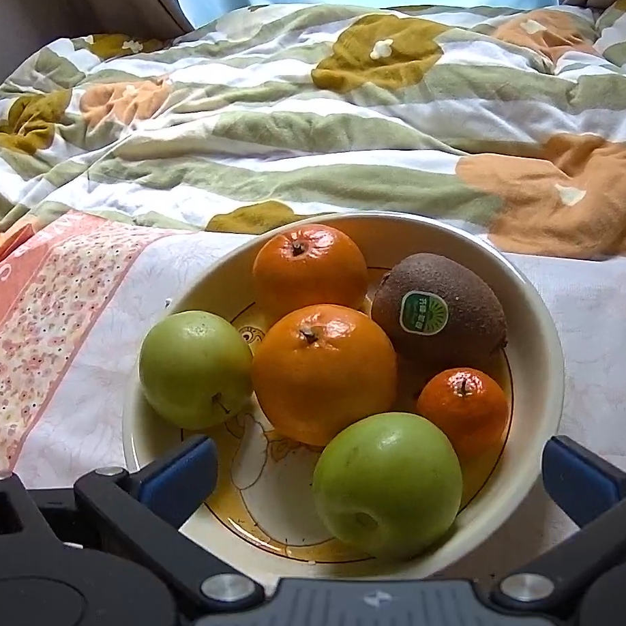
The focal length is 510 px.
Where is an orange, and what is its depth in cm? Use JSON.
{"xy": [324, 369], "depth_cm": 19.2}
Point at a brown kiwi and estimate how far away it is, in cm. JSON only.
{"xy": [438, 314], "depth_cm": 21.1}
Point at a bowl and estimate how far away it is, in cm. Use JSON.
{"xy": [260, 520], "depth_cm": 20.4}
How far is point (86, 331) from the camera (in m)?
0.31
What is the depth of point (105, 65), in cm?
108.0
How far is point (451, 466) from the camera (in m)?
0.17
